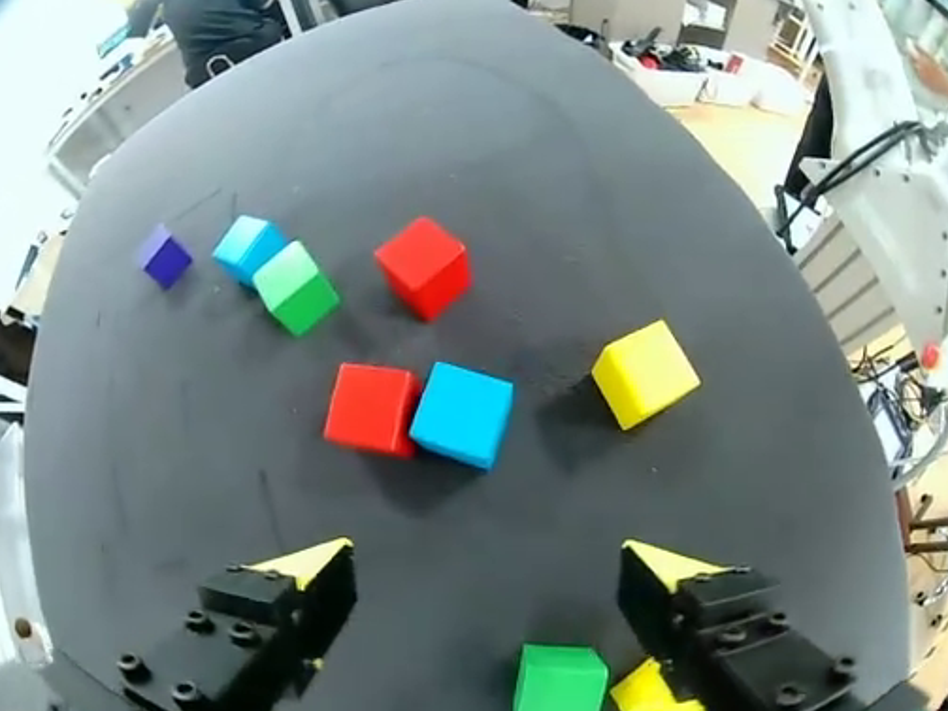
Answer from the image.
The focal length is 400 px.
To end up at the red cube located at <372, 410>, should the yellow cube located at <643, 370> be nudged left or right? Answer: left
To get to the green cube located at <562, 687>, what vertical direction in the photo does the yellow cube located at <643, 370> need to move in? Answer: down
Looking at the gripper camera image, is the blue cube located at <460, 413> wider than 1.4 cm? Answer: yep
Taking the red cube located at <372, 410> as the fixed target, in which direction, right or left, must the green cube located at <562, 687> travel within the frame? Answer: left
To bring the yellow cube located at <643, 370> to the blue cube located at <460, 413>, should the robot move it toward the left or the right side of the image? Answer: left
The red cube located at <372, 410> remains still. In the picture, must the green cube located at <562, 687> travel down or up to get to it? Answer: up
